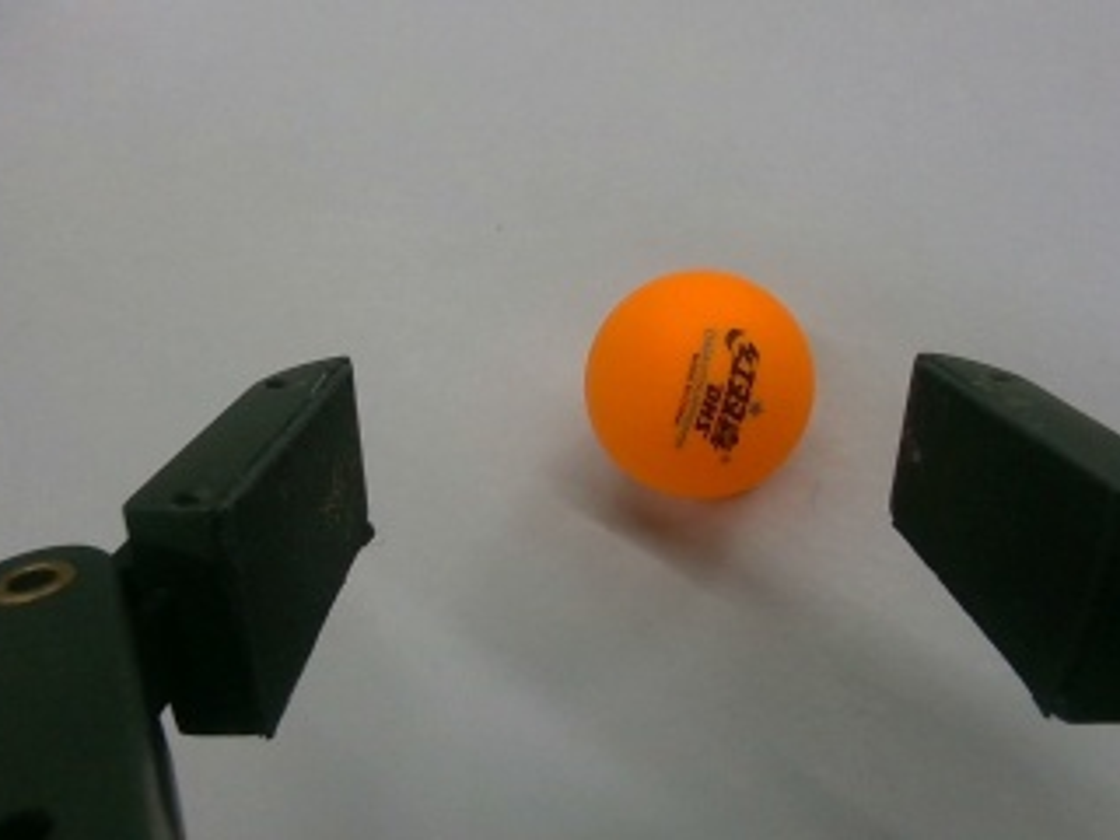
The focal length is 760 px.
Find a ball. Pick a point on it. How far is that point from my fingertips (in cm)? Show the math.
Where the fingertips would meet: at (635, 478), depth ≈ 11.2 cm
Ball: at (698, 386), depth ≈ 11.6 cm
Ahead = object depth - fingertip depth = 11.6 - 11.2 = 0.4 cm
Right of the fingertips ≈ 1.0 cm
Down from the fingertips ≈ -1.4 cm
Distance = sqrt(ahead^2 + right^2 + down^2) = sqrt(0.4^2 + 1.0^2 + (-1.4)^2) = 1.8 cm
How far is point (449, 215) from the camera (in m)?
0.193
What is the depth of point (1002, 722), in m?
0.110
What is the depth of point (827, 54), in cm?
20.6
